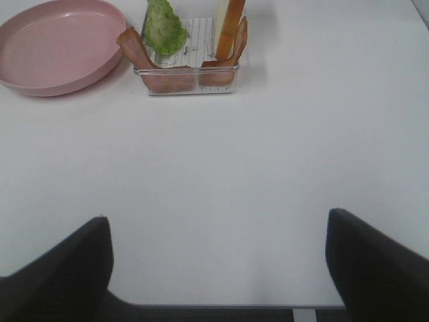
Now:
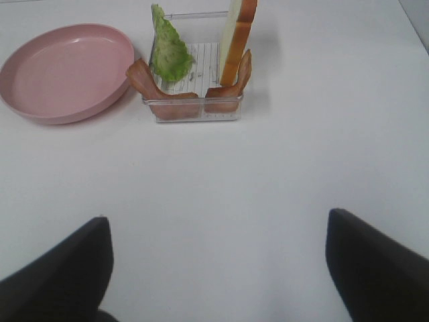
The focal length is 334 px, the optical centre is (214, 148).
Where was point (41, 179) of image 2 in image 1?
[29, 151]
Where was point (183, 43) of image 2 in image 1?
[177, 17]
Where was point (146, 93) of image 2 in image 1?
[138, 63]
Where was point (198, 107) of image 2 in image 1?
[193, 80]
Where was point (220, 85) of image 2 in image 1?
[215, 59]
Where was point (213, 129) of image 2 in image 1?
[207, 103]
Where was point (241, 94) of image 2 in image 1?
[237, 64]
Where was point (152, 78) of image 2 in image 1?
[144, 50]
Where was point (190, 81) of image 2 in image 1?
[184, 55]
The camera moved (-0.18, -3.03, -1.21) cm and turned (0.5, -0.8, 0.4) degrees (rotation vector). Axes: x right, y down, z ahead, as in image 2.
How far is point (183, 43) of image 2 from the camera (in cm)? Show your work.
Same point in image 1: (177, 17)
Lens distortion: small
Without the rotation = (177, 17) rotated by (-0.5, 0.8, -0.4) degrees = (181, 21)
Shift in y = 21 - 43 = -22 px
Pixels from centre = 21 - 148 = -127 px
Depth = (focal length * move down - pixels from centre * move ahead) / shift = (334 * (-3.03) - (-127) * (-1.21)) / (-22) = (-1012.02 - 153.67) / (-22) = -1165.69 / (-22) = 53.0 cm
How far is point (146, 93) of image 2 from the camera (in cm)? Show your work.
Same point in image 1: (138, 63)
Lens distortion: small
Without the rotation = (138, 63) rotated by (-0.5, 0.8, -0.4) degrees = (142, 67)
Shift in y = 67 - 93 = -26 px
Pixels from centre = 67 - 148 = -81 px
Depth = (focal length * move down - pixels from centre * move ahead) / shift = (334 * (-3.03) - (-81) * (-1.21)) / (-26) = (-1012.02 - 98.01) / (-26) = -1110.03 / (-26) = 42.7 cm
